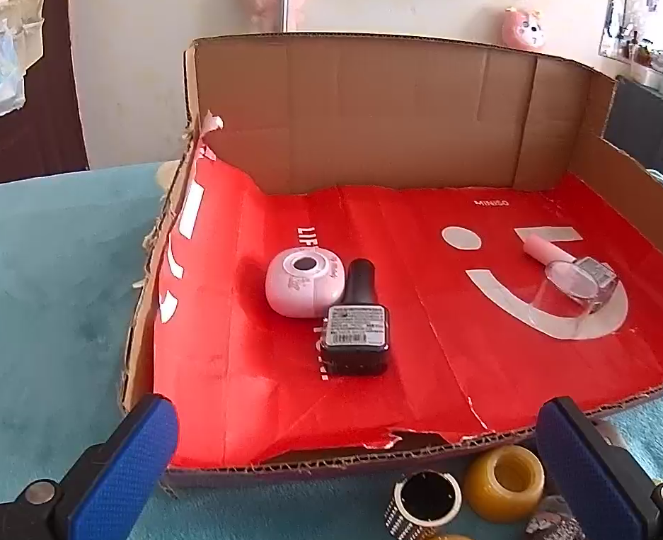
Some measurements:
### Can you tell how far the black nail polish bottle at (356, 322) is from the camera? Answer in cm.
22.2 cm

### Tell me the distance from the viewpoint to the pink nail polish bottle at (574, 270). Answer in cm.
24.6 cm

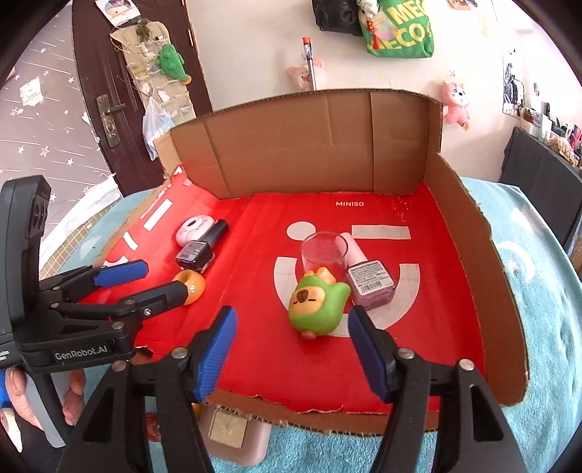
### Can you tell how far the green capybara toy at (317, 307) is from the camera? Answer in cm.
14.0 cm

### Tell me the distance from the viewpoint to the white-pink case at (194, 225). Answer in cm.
25.4 cm

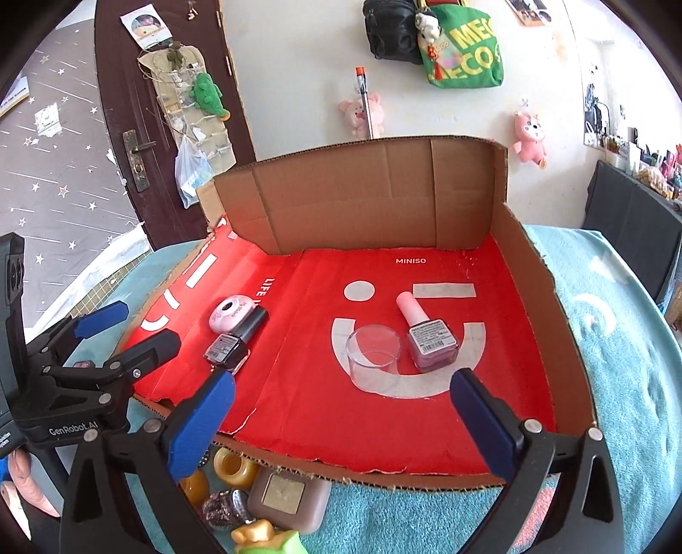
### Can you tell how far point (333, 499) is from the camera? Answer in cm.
12.9 cm

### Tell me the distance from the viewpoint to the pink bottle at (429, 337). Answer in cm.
18.7 cm

